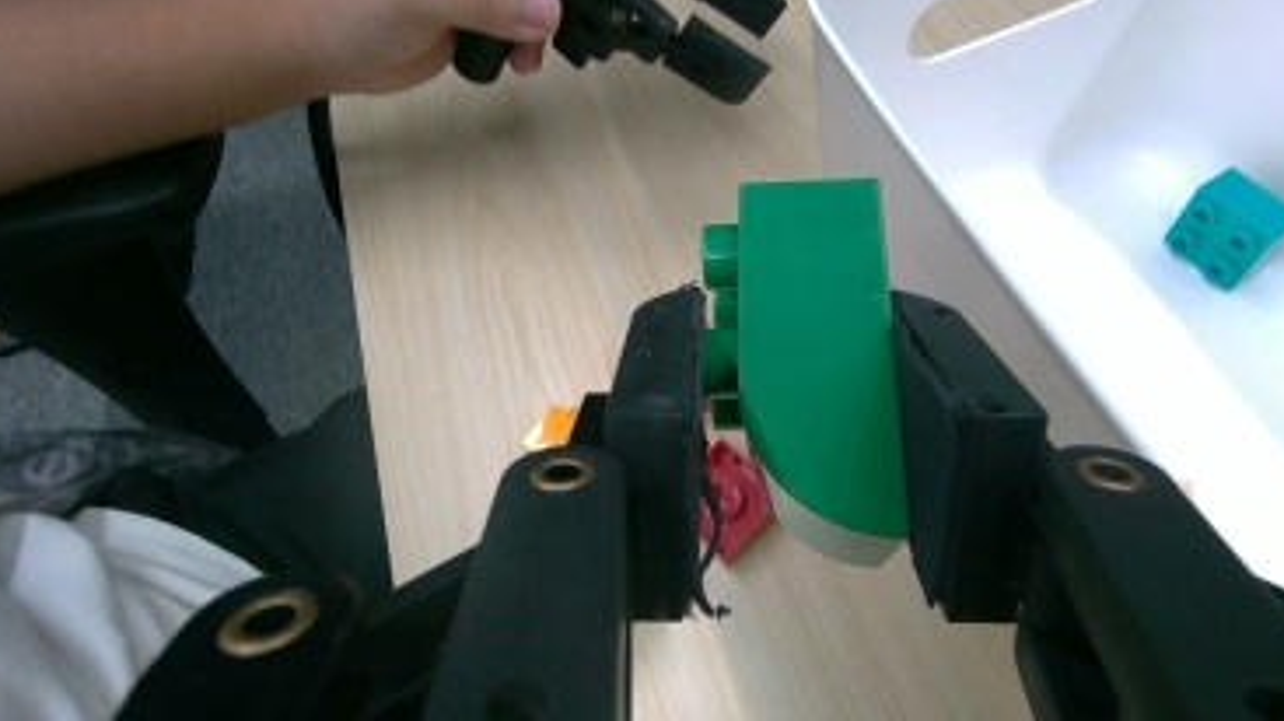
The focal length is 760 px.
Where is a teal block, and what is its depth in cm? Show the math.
Location: (1229, 225)
Endpoints: (1195, 193), (1262, 260)
Size in the image = √((1262 - 1195)² + (260 - 193)²) = 95 px
Actual size ≈ 3.3 cm
Distance from the camera = focal length × actual size / size in the image = 760 × 3.3 / 95 = 26.4 cm
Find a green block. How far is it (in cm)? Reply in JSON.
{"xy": [816, 372], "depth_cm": 9.7}
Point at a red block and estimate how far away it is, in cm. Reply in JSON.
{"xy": [743, 495], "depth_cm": 26.6}
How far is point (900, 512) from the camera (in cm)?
8.9
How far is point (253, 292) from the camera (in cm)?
119.3
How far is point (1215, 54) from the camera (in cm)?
27.8
